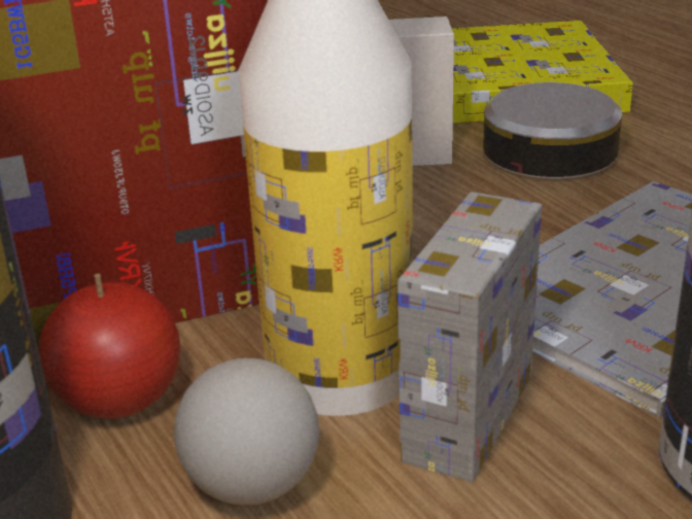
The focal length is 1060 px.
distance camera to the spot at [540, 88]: 69.8 cm
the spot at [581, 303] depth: 52.1 cm
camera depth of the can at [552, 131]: 64.0 cm
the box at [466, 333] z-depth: 39.2 cm
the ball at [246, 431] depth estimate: 38.8 cm
